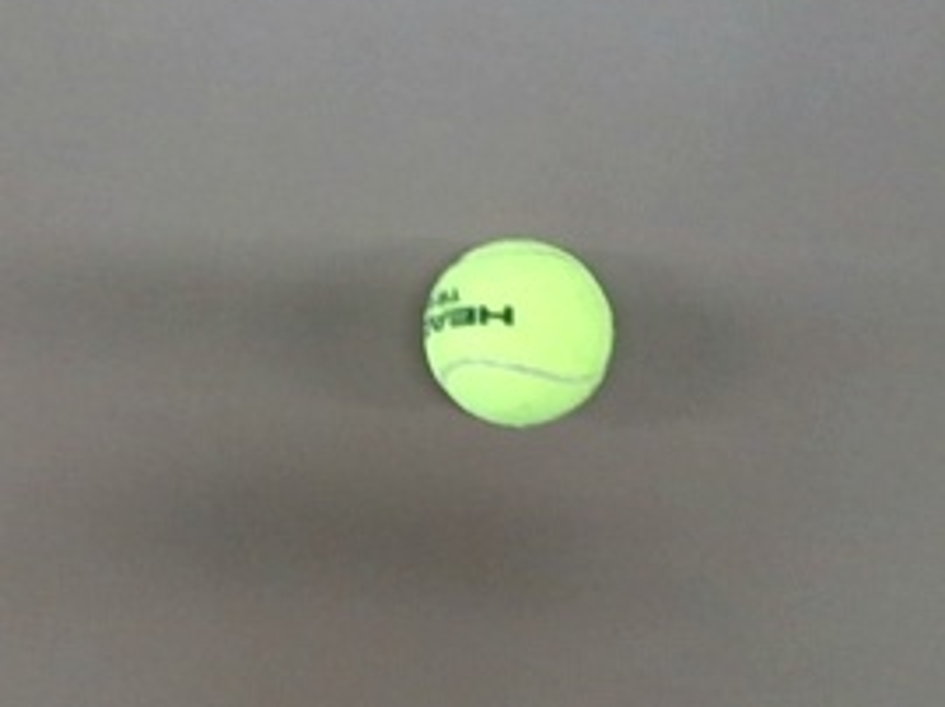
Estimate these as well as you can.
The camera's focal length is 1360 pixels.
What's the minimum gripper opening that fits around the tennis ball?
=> Approx. 2.5 in
